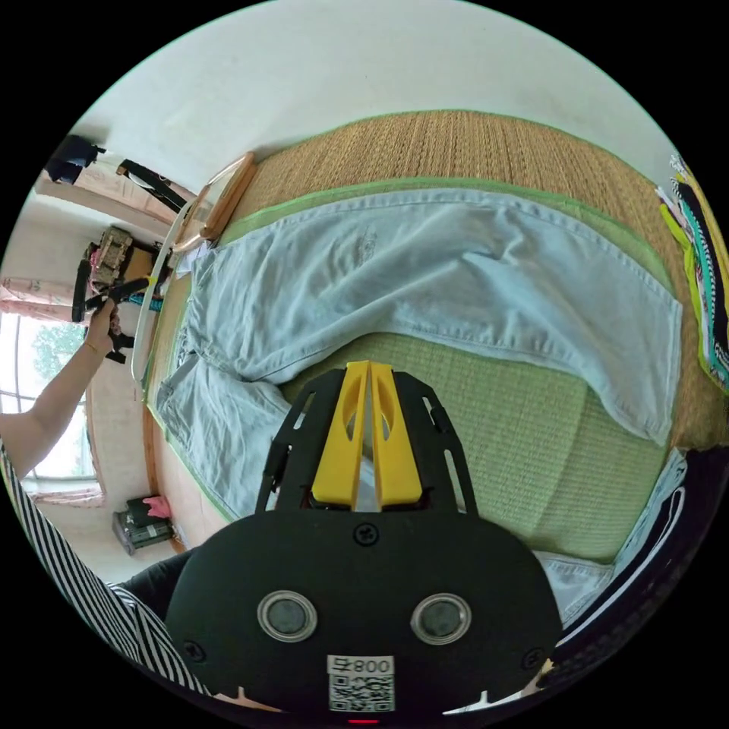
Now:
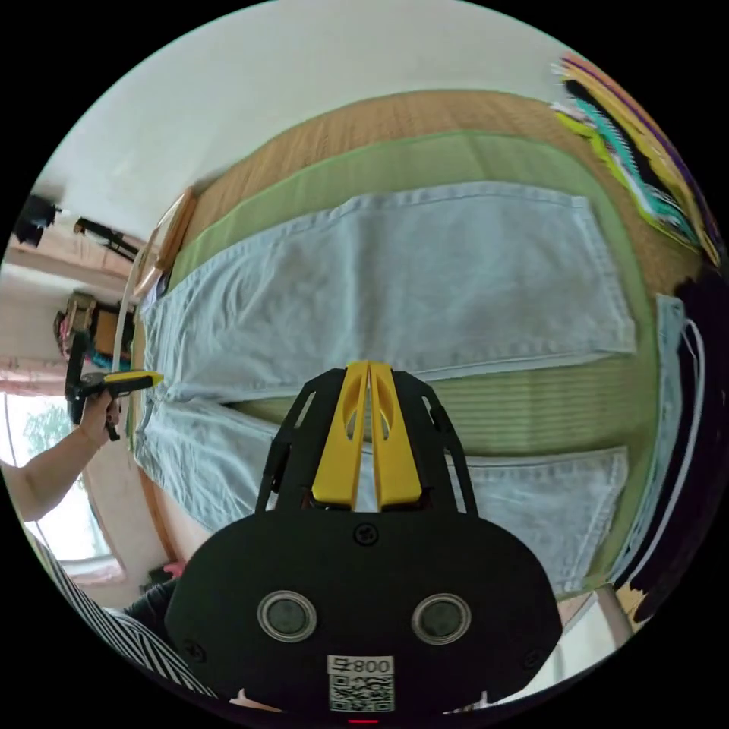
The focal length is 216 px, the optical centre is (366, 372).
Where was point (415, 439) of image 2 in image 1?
on the gripper
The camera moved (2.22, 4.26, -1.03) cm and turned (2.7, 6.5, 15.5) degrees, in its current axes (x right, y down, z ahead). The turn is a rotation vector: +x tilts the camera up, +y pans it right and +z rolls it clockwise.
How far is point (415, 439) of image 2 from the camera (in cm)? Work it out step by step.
In image 1: it moves with the camera, so can't triangulate
Depth ≈ 7.7 cm
